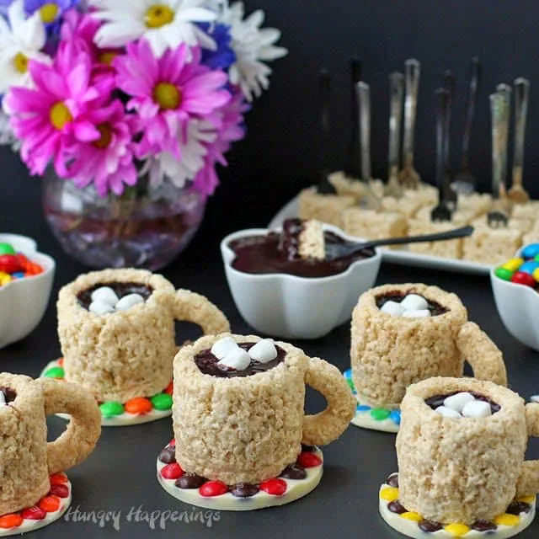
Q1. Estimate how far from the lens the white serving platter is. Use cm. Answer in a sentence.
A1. It's 122.5 centimeters away.

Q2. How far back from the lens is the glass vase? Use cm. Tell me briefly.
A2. Approximately 119.2 centimeters.

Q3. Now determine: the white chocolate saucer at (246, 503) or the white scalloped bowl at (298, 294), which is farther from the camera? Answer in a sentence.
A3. The more distant is the white scalloped bowl.

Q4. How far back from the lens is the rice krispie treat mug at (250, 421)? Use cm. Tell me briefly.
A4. Somewhere near 94.6 centimeters.

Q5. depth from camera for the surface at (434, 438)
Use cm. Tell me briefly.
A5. About 91.6 centimeters from the camera.

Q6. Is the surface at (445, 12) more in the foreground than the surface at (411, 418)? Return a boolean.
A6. False

